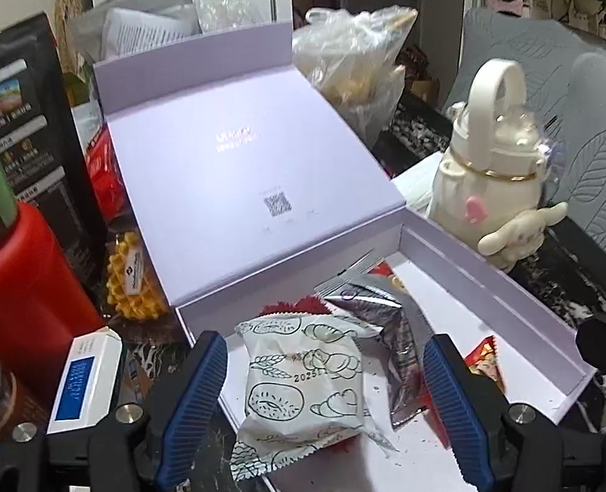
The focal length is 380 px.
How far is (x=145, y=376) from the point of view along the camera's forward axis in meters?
0.254

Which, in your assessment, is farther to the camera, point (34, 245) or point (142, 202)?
point (142, 202)

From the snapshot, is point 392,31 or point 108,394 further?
point 392,31

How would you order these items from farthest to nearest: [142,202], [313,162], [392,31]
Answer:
[392,31] → [313,162] → [142,202]

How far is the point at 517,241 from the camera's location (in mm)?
266

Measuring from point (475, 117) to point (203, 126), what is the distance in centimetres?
24.4

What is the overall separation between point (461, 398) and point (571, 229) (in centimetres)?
42.8

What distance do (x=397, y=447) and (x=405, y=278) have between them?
0.536ft

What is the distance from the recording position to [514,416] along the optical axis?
0.230 feet

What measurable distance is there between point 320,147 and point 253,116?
75mm

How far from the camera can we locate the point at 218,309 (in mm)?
283

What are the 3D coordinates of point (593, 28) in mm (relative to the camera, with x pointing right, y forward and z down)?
(1781, 1536, -1344)

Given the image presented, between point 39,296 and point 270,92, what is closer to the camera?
point 39,296

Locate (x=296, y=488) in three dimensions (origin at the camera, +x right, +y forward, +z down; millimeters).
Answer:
(-6, 209, 156)

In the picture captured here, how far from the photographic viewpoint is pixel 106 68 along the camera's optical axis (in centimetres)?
30.7

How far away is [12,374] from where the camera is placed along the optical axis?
0.580ft

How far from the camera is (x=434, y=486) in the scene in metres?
0.201

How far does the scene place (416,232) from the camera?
338mm

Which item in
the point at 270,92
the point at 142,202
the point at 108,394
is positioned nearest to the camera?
the point at 108,394

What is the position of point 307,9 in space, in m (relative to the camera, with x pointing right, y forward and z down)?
(0.018, 3.269, -2.355)

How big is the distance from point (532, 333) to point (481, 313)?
0.177 ft

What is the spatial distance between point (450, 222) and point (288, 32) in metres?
0.280

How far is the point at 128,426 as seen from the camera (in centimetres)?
7.1
